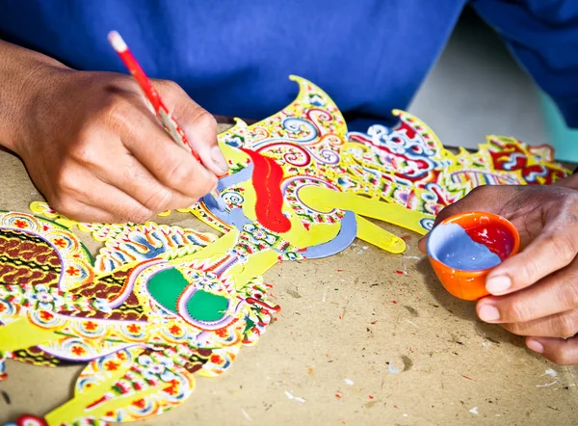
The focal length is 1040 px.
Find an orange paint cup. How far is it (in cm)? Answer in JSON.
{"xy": [470, 251], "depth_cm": 64.6}
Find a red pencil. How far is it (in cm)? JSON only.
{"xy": [154, 100], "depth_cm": 58.9}
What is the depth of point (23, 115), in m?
0.685
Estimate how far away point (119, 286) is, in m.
0.630
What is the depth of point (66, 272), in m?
0.629
